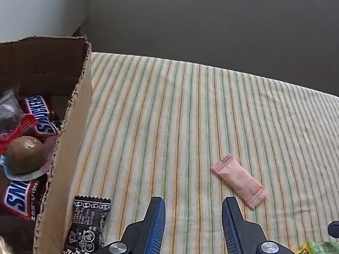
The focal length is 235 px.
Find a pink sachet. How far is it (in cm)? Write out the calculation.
Location: (238, 182)
Opposite edges: (219, 160), (261, 202)
Size in pixels = sqrt((261 - 219)**2 + (202 - 160)**2) = 59 px
Actual size ~ 5.0 cm
Depth = focal length * actual size / size in pixels = 235 * 5.0 / 59 = 19.9 cm
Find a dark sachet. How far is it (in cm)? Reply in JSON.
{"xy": [87, 227], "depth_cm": 13.4}
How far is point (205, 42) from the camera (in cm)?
67.8
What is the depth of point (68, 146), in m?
0.129
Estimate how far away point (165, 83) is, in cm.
24.8
